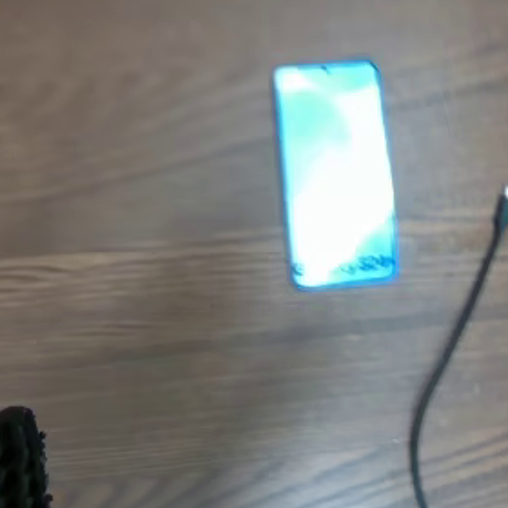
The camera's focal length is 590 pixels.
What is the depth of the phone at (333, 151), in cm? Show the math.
Physical size ≈ 15.8 cm
Edges: (326, 64), (346, 284)
Size in the image = √((346 − 326)² + (284 − 64)²) = 221 px
Distance = focal length × physical size ÷ size in the image = 590 × 15.8 ÷ 221 = 42.2 cm
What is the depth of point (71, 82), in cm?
41.3
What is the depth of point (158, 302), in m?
0.412
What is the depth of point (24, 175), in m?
0.408
